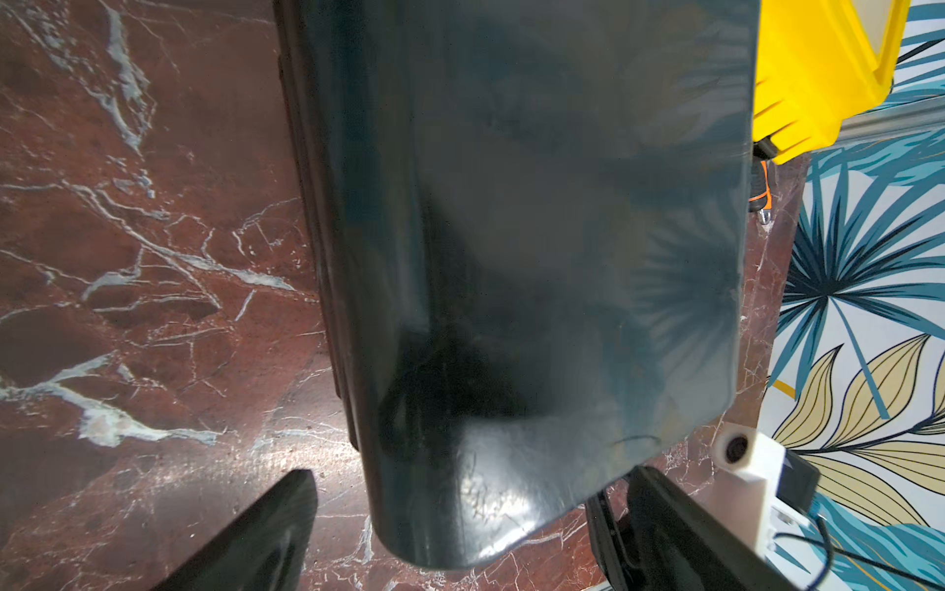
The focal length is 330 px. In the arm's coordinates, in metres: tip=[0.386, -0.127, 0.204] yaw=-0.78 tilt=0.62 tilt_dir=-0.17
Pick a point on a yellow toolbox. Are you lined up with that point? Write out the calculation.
Yellow toolbox: pixel (828, 44)
Spot straight below the gripper: (471, 481)
Gap right in the image ≈ 0.231 m
Gap up in the image ≈ 0.168 m
Image right, in the arm's axes = (cos(yaw), sin(yaw)) = (cos(-0.78), sin(-0.78)) = (0.711, -0.703)
Image up, in the arm's axes = (-sin(yaw), cos(yaw)) = (0.703, 0.711)
Move = gap right × image right + gap up × image up = 0.231 × (0.711, -0.703) + 0.168 × (0.703, 0.711) = (0.282, -0.043) m
Goal = tip + move = (0.386, -0.127) + (0.282, -0.043) = (0.668, -0.170) m
Length of the move = √(0.282² + (-0.043)²) = 0.285 m
Lined up (within 0.02 m)? 0.285 ≥ 0.02, so no
